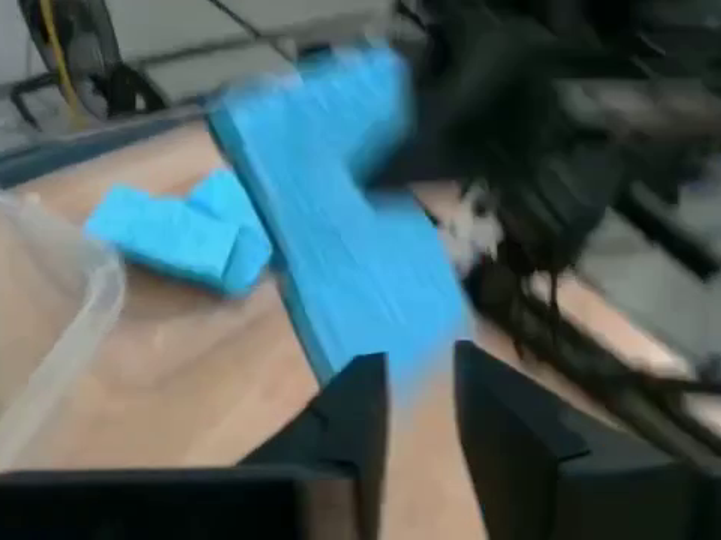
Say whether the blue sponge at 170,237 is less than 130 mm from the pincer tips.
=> no
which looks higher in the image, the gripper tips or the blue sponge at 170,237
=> the blue sponge at 170,237
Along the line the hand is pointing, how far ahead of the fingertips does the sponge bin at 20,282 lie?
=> around 0.222 m
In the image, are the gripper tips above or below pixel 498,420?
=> above
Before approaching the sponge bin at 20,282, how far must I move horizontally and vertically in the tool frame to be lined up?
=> left by 0.259 m; down by 0.067 m
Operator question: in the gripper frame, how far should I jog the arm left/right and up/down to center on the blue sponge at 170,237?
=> left by 0.165 m; down by 0.046 m
